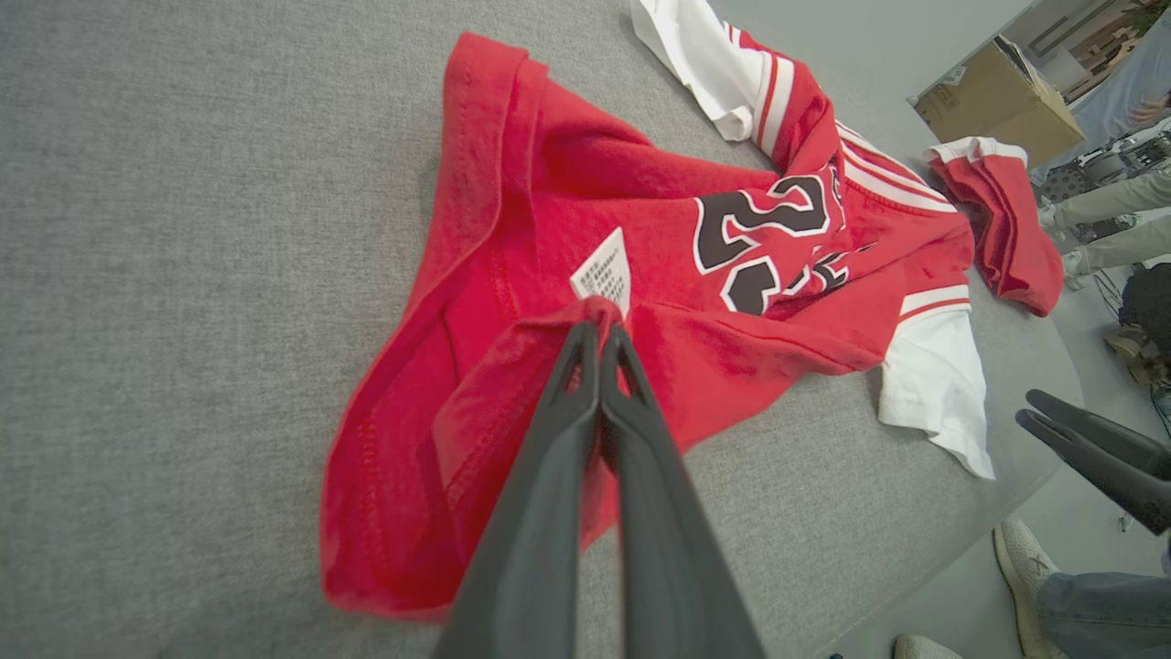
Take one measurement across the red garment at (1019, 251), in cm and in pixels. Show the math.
Real size: about 17.0 cm
Edge pixels: (968, 138), (1047, 314)
Size in the image = sqrt((1047 - 968)^2 + (314 - 138)^2) = 193 px
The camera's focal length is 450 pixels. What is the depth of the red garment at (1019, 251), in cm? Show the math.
Distance = focal length * real size / size in the image = 450 * 17.0 / 193 = 39.6 cm
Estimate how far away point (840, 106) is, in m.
0.38
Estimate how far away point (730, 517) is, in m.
0.17
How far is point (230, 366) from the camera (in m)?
0.11
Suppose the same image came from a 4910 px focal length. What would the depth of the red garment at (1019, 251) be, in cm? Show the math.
Distance = focal length * real size / size in the image = 4910 * 17.0 / 193 = 432.5 cm
